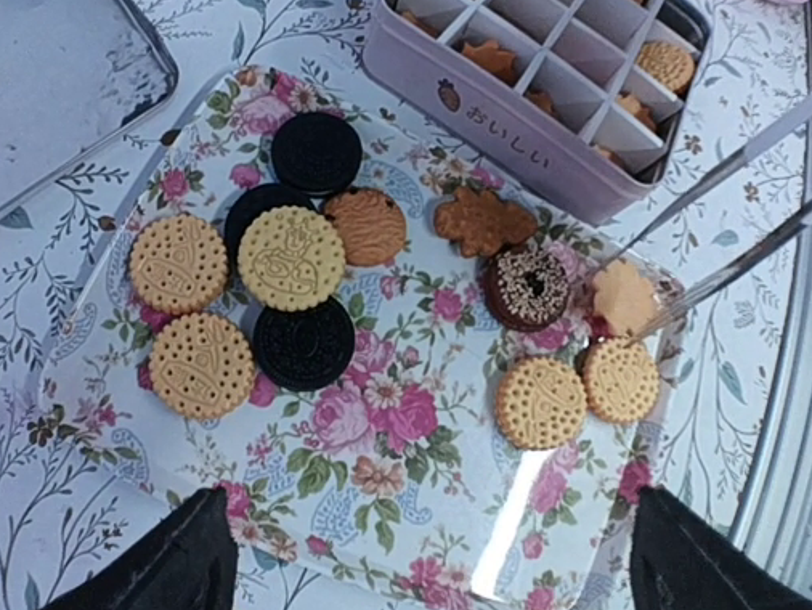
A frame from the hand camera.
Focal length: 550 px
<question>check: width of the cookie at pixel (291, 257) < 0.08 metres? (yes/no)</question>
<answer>yes</answer>
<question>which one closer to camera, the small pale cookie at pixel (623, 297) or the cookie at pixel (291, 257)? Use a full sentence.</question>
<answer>For the small pale cookie at pixel (623, 297) versus the cookie at pixel (291, 257), closer to the camera is the cookie.</answer>
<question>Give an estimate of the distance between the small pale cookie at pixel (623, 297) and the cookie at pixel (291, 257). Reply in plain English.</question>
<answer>Straight-line distance, the small pale cookie at pixel (623, 297) to the cookie at pixel (291, 257): 0.176 metres.</answer>
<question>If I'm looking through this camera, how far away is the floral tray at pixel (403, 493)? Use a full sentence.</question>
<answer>The distance between the camera and the floral tray at pixel (403, 493) comes out to 0.237 metres.</answer>
